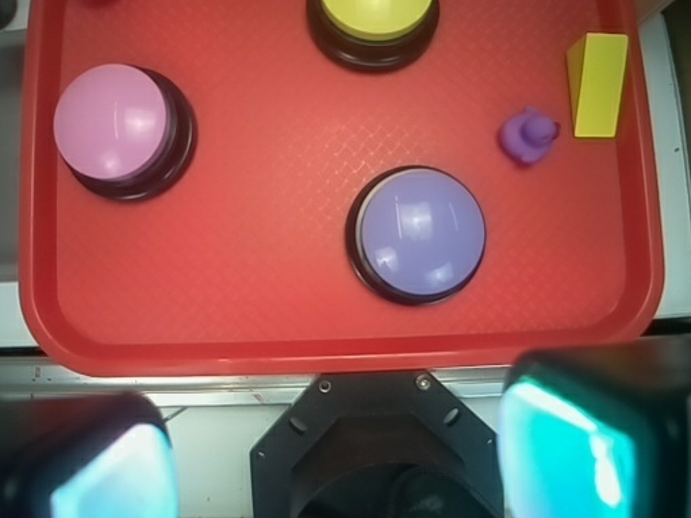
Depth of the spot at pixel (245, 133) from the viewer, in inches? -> 11.4 inches
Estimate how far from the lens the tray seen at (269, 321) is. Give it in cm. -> 28.5 centimetres
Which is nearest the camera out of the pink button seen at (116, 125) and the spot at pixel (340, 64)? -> The pink button seen at (116, 125)
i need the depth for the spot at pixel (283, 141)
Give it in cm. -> 29.1 centimetres
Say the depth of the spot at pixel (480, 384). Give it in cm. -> 29.0 centimetres
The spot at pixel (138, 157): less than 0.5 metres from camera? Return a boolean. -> True
